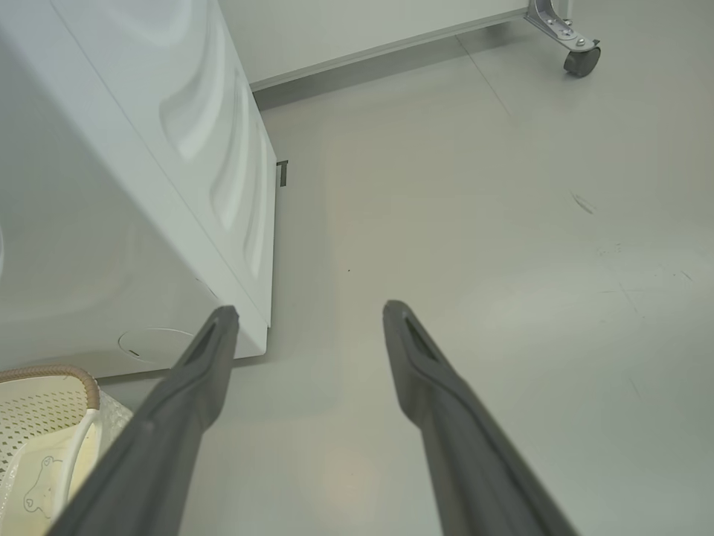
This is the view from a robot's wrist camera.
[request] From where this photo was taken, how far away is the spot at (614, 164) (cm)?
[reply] 59.6 cm.
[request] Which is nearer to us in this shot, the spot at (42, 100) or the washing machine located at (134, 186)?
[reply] The spot at (42, 100).
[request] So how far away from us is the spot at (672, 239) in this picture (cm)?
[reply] 50.7 cm.
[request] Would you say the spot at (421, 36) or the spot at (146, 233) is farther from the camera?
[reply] The spot at (421, 36).
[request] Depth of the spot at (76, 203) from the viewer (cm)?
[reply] 23.5 cm.
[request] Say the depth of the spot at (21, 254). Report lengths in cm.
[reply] 26.5 cm.
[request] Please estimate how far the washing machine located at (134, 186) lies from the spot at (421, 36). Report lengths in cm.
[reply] 74.5 cm.
